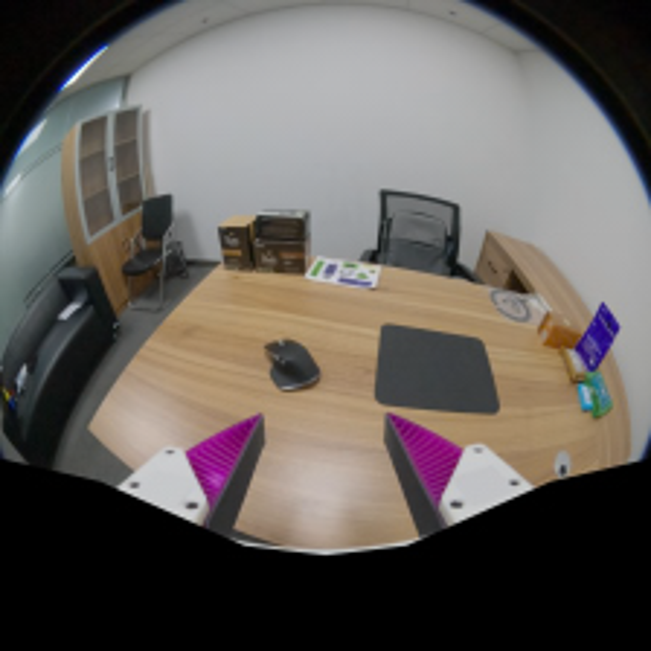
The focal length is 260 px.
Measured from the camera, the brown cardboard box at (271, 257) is sixty-eight centimetres away.
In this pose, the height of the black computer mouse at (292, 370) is four centimetres.
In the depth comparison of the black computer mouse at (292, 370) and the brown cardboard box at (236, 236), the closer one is the black computer mouse.
